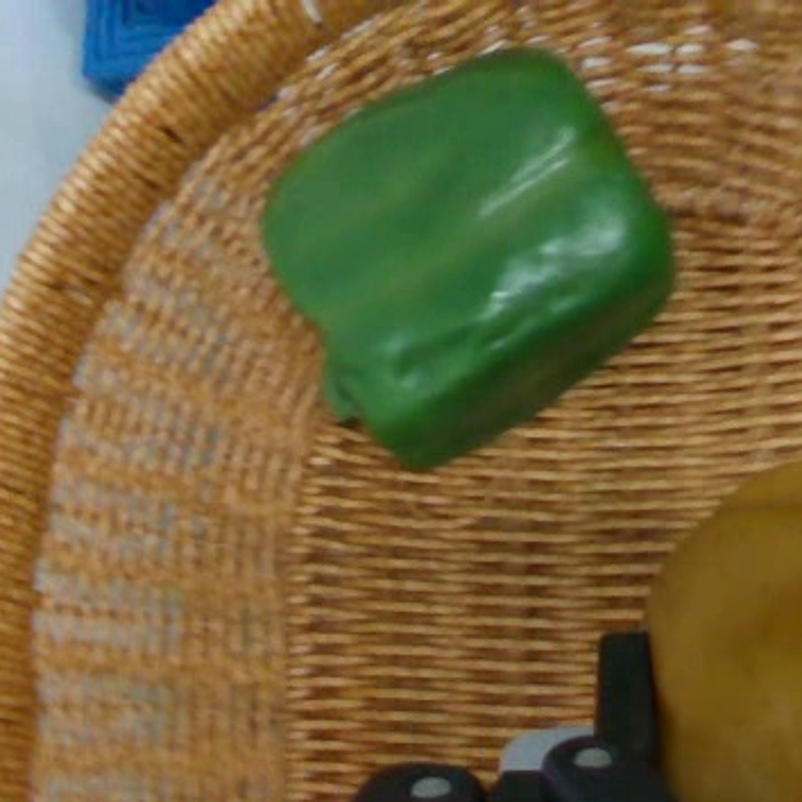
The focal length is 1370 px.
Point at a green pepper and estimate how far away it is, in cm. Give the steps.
Location: (470, 250)
Endpoints: (322, 337), (625, 155)
Size in pixels = sqrt((625 - 322)^2 + (337 - 155)^2) = 353 px
Real size: about 7.1 cm
Distance = focal length * real size / size in pixels = 1370 * 7.1 / 353 = 27.6 cm
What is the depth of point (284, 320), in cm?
33.9
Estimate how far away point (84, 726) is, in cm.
31.2
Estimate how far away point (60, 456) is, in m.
0.307
